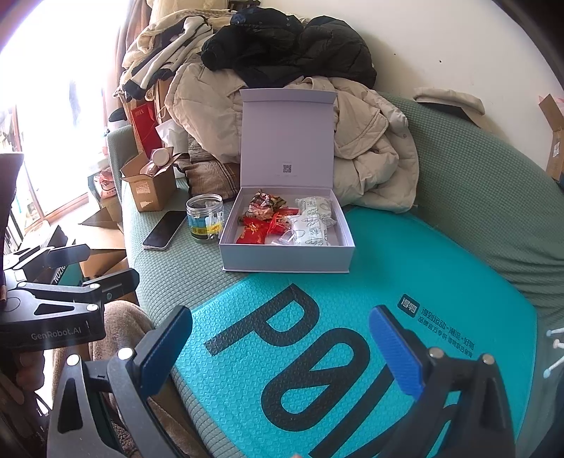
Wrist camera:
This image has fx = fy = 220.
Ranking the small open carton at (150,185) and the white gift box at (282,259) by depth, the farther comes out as the small open carton.
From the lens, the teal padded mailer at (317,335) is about 29 cm away.
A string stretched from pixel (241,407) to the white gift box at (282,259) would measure 23 cm.
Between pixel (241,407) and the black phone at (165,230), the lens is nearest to pixel (241,407).
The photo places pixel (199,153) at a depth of 56 cm.
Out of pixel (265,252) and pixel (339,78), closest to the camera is pixel (265,252).
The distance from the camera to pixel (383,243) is 44 cm.
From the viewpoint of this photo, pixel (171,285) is 34 cm away.
